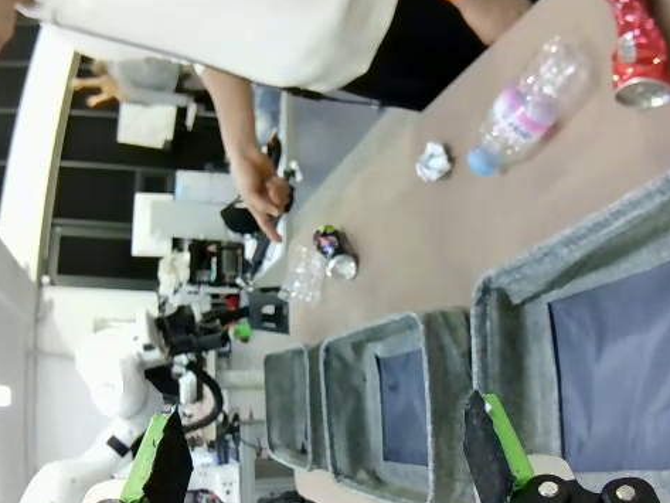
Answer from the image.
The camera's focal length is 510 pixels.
Prompt: Looking at this photo, what's the depth of the spot at pixel (61, 255)?
Response: ~494.7 cm

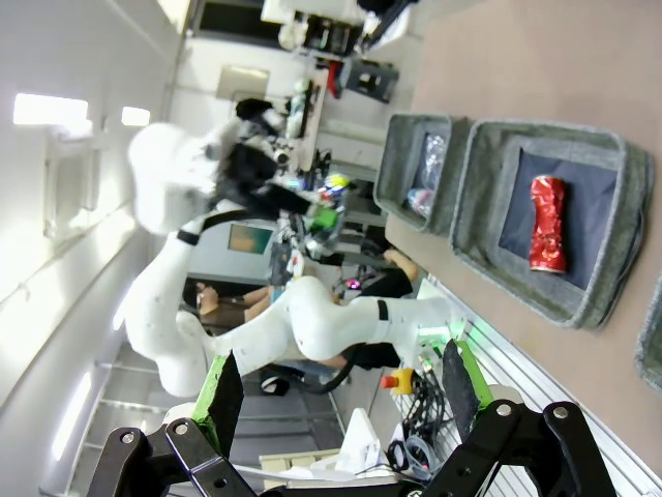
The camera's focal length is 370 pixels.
Prompt: Looking at this photo, what's the depth of the spot at pixel (637, 304)?
Response: ~32.0 cm

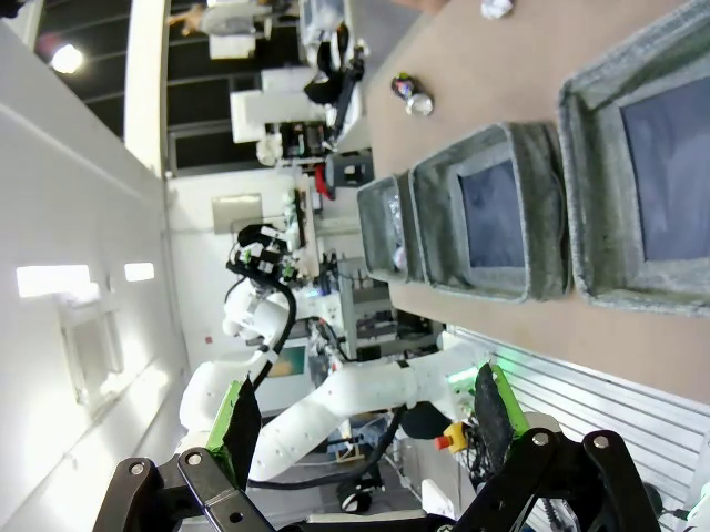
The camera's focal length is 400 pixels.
Prompt: Looking at this photo, what's the depth of the spot at pixel (137, 153)?
Response: ~450.8 cm

